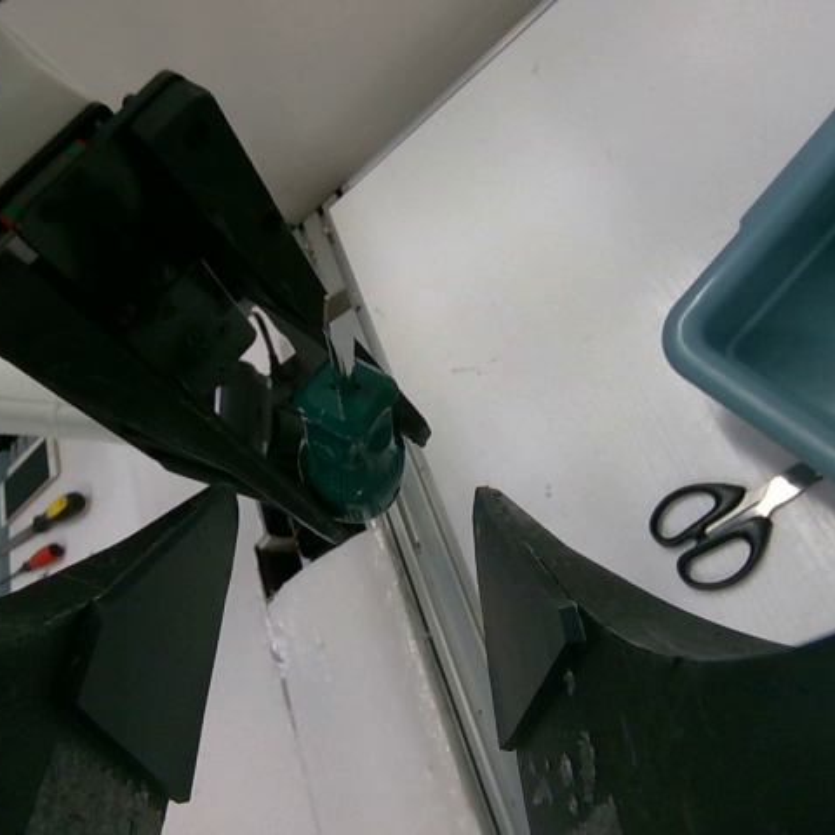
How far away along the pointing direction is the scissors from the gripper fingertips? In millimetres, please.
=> The scissors: 137 mm.
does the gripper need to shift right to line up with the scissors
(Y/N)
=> Y
